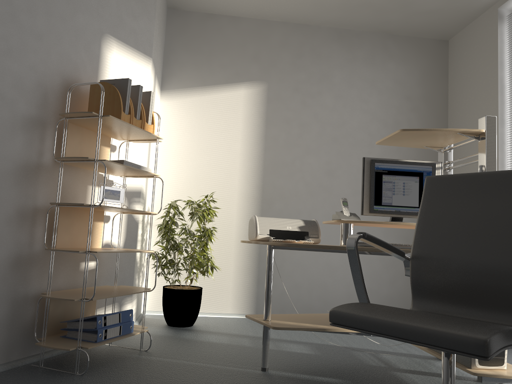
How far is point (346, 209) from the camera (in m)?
2.78
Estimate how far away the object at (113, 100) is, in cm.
270.6
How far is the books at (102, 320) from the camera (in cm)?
261.6
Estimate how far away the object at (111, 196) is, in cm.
269.3
